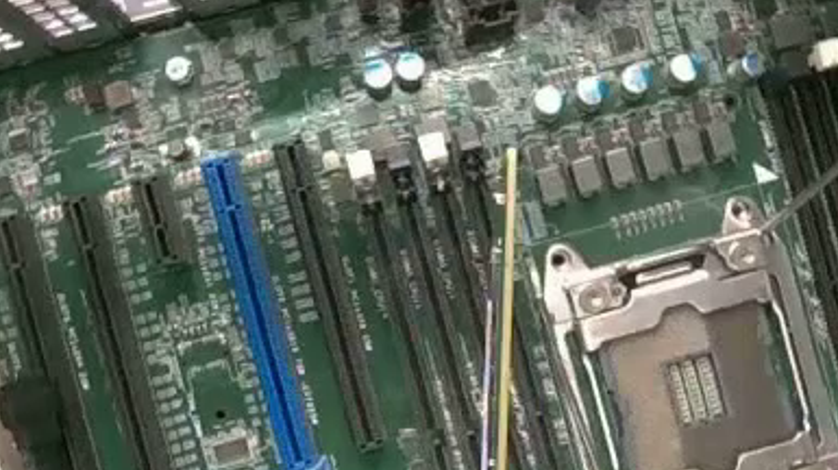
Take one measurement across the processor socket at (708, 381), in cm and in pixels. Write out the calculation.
Physical size ≈ 6.9 cm
Opposite edges: (571, 416), (814, 355)
Size in pixels = √((814 - 571)² + (416 - 355)²) = 251 px
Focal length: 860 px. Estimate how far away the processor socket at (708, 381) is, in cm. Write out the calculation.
Distance = focal length · physical size / size in pixels = 860 · 6.9 / 251 = 23.6 cm
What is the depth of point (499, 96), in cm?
23.3
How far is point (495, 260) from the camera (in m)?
0.231
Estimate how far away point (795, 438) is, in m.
0.232
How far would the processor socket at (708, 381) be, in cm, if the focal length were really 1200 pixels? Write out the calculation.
Distance = focal length · physical size / size in pixels = 1200 · 6.9 / 251 = 33.0 cm
